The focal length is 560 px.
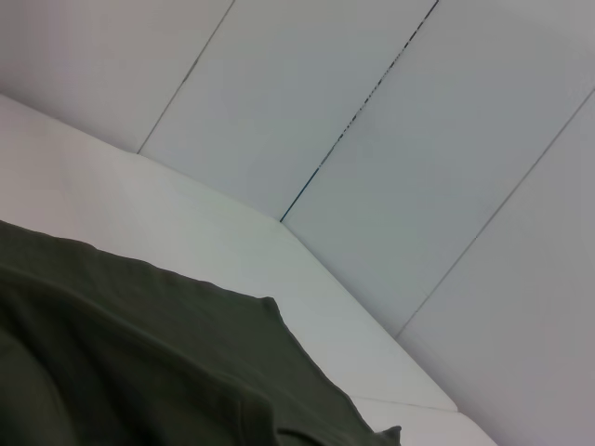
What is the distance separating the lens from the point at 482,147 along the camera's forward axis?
1061mm

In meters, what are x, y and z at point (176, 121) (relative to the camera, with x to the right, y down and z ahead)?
(-0.207, -0.191, 1.019)

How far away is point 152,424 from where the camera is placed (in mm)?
396

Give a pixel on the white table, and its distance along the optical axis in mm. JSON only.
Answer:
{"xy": [187, 224], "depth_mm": 847}

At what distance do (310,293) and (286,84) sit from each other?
0.42 meters

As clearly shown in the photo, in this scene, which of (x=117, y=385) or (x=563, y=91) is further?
(x=563, y=91)

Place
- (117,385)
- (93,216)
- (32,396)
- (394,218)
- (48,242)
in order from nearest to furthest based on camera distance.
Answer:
1. (32,396)
2. (117,385)
3. (48,242)
4. (93,216)
5. (394,218)

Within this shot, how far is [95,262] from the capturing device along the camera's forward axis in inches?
21.63

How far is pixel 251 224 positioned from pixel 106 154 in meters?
0.31

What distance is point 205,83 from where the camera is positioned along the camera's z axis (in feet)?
3.32

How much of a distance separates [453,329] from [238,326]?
512mm

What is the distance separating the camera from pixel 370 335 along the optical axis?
95.5cm

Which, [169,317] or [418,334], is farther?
[418,334]

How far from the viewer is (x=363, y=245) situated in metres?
1.16

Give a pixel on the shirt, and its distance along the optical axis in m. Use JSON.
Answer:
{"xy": [140, 363], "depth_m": 0.441}

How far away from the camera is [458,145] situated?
109.0 cm

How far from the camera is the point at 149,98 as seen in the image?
0.97 metres

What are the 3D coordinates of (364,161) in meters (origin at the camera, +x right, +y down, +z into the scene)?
(0.157, -0.141, 1.208)

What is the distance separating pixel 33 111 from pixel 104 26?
0.546ft
